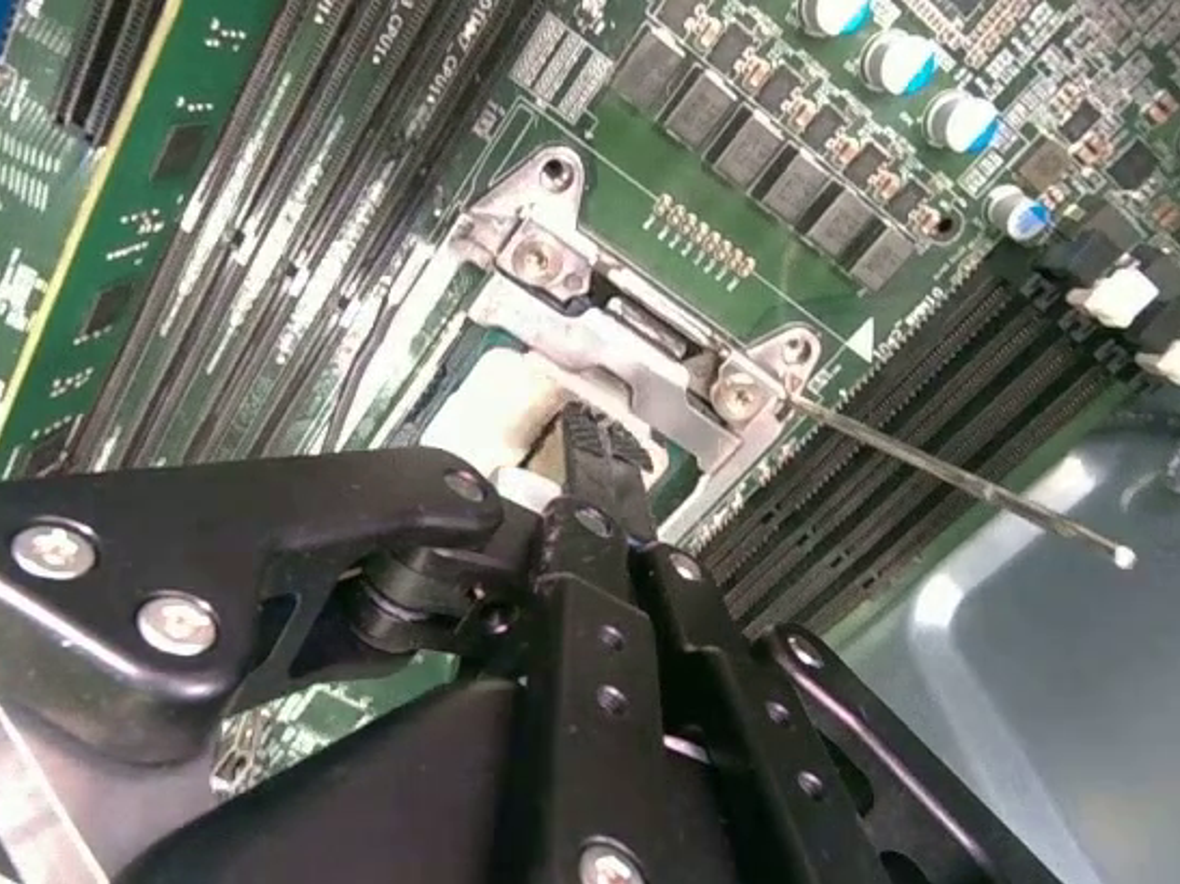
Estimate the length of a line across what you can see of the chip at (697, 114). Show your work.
Actual size ~ 1.1 cm
Endpoints: (679, 139), (722, 82)
Size in the image = sqrt((722 - 679)**2 + (139 - 82)**2) = 71 px
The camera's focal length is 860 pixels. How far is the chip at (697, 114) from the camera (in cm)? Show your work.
Distance = focal length * actual size / size in the image = 860 * 1.1 / 71 = 13.3 cm
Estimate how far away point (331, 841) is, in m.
0.062
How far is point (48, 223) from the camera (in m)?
0.149
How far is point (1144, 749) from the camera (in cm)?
14.1
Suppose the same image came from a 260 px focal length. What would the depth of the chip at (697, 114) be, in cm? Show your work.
Distance = focal length * actual size / size in the image = 260 * 1.1 / 71 = 4.0 cm
